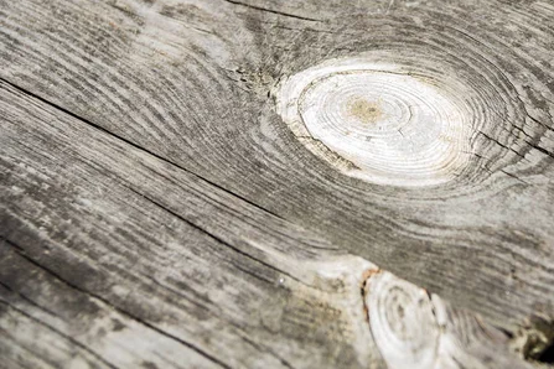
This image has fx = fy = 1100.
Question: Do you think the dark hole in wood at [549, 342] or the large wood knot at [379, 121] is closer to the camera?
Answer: The dark hole in wood.

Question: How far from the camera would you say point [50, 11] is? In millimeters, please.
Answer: 267 millimeters.

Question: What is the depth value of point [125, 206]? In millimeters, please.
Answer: 231 millimeters.

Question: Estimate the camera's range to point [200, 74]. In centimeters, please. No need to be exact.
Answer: 25 centimeters.

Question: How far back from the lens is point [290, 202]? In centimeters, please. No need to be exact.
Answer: 23 centimeters.

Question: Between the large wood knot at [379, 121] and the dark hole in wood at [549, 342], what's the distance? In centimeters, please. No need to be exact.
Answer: 6 centimeters.

